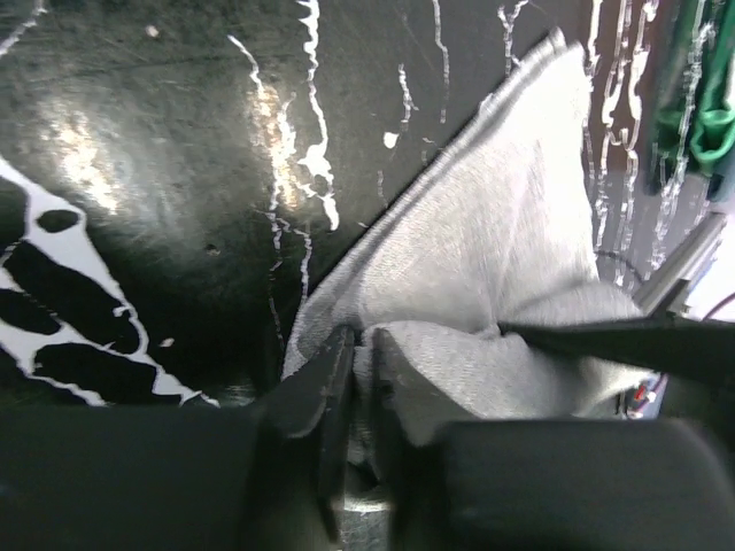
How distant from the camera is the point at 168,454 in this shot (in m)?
0.032

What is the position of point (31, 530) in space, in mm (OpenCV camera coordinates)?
(-22, 16, 29)

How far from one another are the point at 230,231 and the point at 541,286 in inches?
6.92

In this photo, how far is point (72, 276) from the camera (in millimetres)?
94

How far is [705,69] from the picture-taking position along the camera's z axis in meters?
0.386

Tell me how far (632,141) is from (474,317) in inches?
7.98

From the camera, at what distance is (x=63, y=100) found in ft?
0.281

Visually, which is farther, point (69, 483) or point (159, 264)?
point (159, 264)

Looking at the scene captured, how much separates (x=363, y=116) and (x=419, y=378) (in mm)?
83

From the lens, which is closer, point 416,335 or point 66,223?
point 66,223

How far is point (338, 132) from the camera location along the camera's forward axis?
13.2 cm

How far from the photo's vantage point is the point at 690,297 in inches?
23.05

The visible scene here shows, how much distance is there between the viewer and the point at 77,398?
100 mm

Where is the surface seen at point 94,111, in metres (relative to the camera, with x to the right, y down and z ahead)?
(-0.055, -0.034, 0.089)

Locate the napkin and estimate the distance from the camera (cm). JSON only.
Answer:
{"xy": [494, 241], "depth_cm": 20.5}

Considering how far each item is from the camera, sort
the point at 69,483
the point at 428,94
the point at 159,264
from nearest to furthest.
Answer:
1. the point at 69,483
2. the point at 159,264
3. the point at 428,94

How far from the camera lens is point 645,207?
1.200ft

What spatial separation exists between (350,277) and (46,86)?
9.3 centimetres
